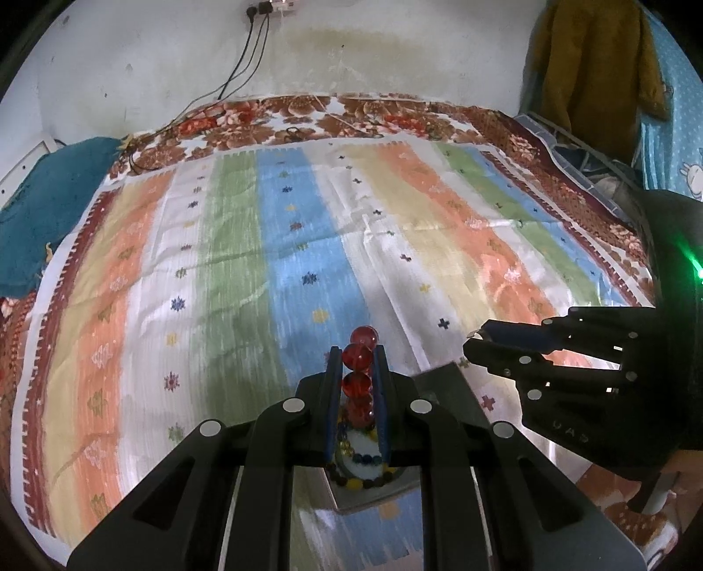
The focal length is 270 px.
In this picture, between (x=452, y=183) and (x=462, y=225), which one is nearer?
(x=462, y=225)

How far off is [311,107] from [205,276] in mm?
713

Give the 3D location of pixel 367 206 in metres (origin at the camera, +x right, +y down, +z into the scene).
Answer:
(0.020, -0.151, 0.469)

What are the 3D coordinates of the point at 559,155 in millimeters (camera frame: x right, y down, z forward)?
(909, -602, 836)

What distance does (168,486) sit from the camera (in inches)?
1.64

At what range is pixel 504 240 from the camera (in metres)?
0.465

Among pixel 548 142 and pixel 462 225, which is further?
pixel 548 142

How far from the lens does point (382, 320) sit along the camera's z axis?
0.326 meters

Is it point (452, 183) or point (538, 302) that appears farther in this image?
point (452, 183)

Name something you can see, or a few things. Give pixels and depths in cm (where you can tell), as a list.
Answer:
- metal jewelry tin [444,387]: 21.8 cm
- floral bedspread [308,119]: 71.5 cm
- brown garment [593,66]
- red bead bracelet [358,367]

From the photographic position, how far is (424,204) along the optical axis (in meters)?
0.495

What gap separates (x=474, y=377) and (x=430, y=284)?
0.142 m

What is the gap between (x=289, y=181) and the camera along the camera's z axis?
0.506m

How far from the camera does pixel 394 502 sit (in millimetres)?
190

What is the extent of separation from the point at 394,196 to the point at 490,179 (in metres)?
0.361

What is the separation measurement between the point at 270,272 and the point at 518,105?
1411 millimetres

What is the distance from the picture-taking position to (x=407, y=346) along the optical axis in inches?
12.08

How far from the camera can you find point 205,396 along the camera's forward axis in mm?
234
